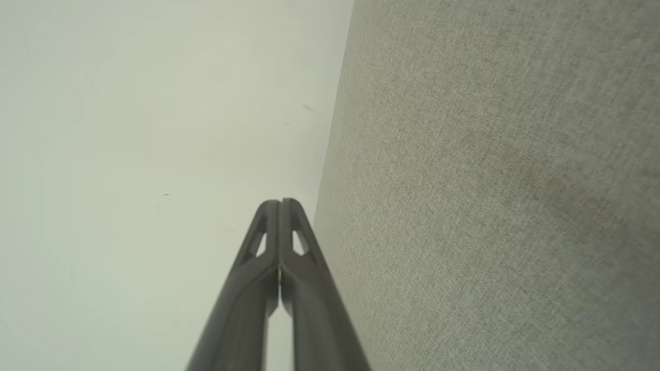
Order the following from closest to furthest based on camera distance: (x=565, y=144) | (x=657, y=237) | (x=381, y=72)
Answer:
1. (x=657, y=237)
2. (x=565, y=144)
3. (x=381, y=72)

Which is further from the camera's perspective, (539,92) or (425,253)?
(425,253)

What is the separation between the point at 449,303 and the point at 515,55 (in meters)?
0.13

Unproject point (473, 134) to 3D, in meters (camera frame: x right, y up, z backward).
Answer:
(0.075, 0.026, -0.195)

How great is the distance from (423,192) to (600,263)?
114 millimetres

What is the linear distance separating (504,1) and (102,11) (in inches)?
19.44

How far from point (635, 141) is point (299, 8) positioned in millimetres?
488

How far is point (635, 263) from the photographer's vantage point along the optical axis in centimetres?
12.0

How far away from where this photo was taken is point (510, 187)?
0.555 feet

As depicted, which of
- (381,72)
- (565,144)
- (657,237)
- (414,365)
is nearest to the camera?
(657,237)

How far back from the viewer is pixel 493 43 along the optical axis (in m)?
0.19

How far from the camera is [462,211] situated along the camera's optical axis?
7.79 inches

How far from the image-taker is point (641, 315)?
0.12 meters

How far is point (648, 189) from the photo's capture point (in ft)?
0.39

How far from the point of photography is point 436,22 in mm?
240

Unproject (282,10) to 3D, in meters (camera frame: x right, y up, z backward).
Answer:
(-0.068, 0.251, -0.516)

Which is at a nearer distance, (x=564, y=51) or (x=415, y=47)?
(x=564, y=51)

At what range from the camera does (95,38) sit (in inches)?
18.07

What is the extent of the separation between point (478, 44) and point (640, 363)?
0.509 feet

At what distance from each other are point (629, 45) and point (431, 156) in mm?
114

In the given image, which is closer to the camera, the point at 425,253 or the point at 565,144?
the point at 565,144

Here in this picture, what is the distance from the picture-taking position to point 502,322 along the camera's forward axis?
0.549 ft

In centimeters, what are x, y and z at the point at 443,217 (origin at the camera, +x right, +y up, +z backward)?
(6.6, -1.9, -21.4)
